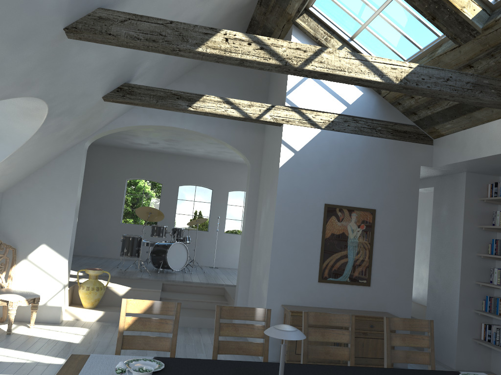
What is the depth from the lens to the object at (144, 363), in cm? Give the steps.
Opposite edges: (125, 365), (164, 364)
True size across the view ≈ 23.7 cm
Size in pixels = √((164 − 125)² + (365 − 364)²) = 39 px
Focal length ≈ 430 px
Distance = focal length × true size ÷ size in pixels = 430 × 23.7 ÷ 39 = 261.3 cm
